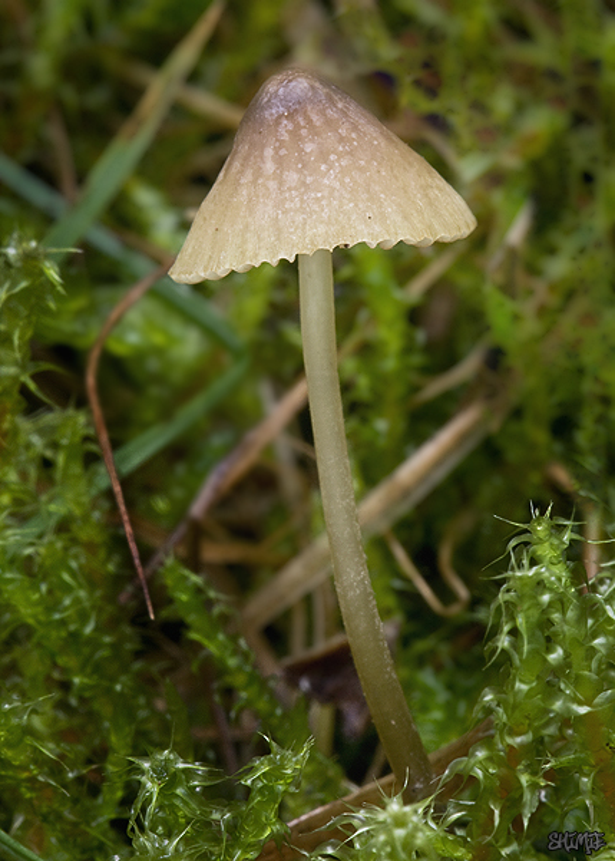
If I'm looking through this camera, how far away is the dead twig seen at (101, 416) (millimetres)?

approximately 82 mm

is the thin green grass blade seen at (169, 428) further away than 70 mm from cam
Write 1 for yes and 0 for no.

1

The mushroom seen at (313, 213) to the mushroom stem seen at (350, 534), how far (millimetres)?

approximately 19 mm

Looking at this photo, would you say the spot at pixel (513, 198) is nearer to the camera than the mushroom stem seen at (350, 534)? Write 1 for yes and 0 for no.

0

closest to cam between the spot at pixel (349, 7) and the spot at pixel (326, 711)?

the spot at pixel (326, 711)

Taking depth into account, what's the distance between the dead twig seen at (101, 416) and the thin green grass blade seen at (169, 428) (millimetres)?

approximately 9 mm

What's the distance from my viewpoint to the mushroom (millimetres)?

approximately 64 mm

Depth estimate for the spot at pixel (584, 647), please. I need it in millimetres.

approximately 63 mm

